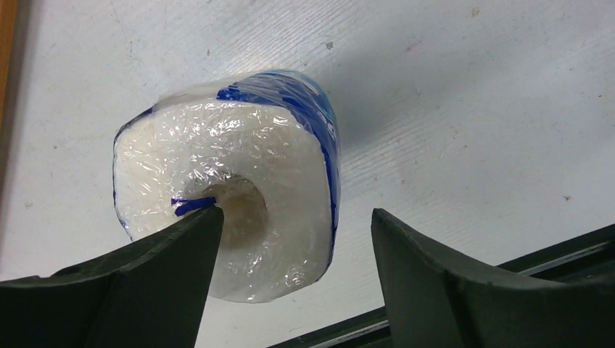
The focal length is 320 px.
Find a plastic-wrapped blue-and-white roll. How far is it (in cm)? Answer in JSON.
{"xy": [231, 148], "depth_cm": 12.5}
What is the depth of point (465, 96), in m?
0.216
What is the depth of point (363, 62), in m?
0.214
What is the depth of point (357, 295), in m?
0.289
